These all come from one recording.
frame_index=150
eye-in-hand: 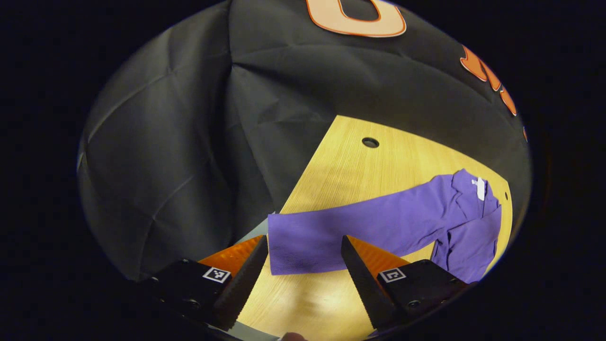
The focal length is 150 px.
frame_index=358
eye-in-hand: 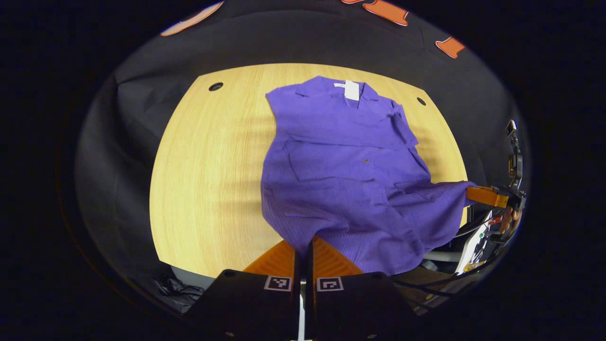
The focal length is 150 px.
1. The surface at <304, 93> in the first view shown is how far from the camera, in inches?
The depth is 19.7 in.
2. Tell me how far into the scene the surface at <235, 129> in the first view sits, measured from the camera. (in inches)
Approximately 26.7 in.
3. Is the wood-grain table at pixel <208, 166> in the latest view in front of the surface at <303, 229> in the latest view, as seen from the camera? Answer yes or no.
no
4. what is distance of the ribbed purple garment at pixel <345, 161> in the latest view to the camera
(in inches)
It's about 12.9 in away.
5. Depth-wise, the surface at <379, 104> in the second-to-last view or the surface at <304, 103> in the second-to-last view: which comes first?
The surface at <379, 104> in the second-to-last view.
